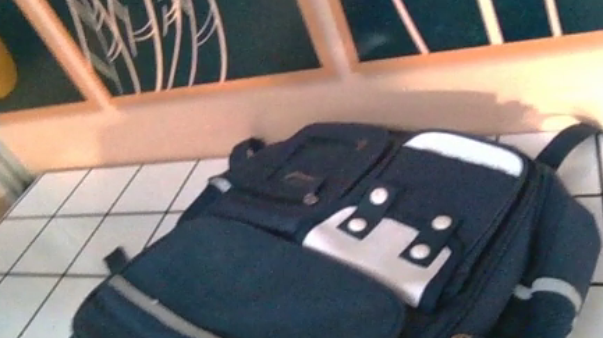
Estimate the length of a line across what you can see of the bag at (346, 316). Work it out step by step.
Real size ≈ 36.8 cm
Edge pixels: (75, 316), (575, 316)
Size in pixels = 575 - 75 = 500 px
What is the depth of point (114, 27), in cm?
63.8
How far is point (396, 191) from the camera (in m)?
0.468
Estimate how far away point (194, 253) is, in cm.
45.3
